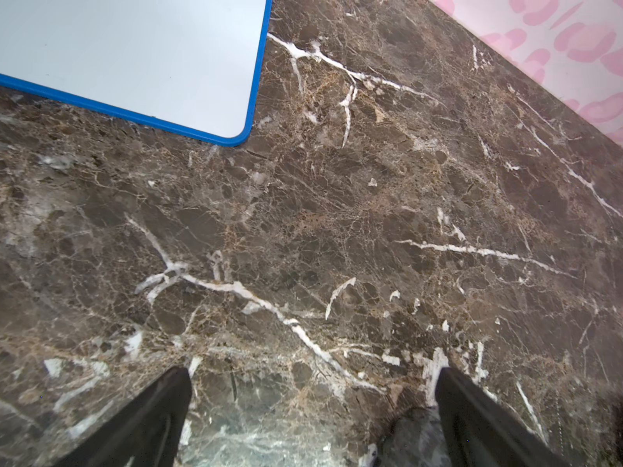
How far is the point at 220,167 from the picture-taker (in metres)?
0.208

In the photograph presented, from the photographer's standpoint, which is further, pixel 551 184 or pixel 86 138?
pixel 551 184

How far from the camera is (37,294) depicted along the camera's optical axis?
15.5 centimetres

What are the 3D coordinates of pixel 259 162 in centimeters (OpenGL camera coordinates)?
(-4.4, 5.6, -22.0)

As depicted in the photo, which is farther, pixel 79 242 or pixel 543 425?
pixel 543 425

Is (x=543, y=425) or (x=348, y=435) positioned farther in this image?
(x=543, y=425)

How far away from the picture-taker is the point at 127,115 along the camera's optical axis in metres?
0.188

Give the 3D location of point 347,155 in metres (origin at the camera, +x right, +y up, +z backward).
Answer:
(0.034, 0.071, -0.252)

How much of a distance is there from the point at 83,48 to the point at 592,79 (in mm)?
668

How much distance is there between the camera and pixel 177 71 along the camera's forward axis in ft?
0.686

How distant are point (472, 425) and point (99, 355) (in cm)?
19.4

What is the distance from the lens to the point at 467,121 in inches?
12.88

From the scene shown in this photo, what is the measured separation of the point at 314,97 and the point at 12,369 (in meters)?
0.278

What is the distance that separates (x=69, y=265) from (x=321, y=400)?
0.621 ft

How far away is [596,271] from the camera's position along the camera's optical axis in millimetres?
354

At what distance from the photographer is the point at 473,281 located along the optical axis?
0.273m

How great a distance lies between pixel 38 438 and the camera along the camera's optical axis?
0.142 metres
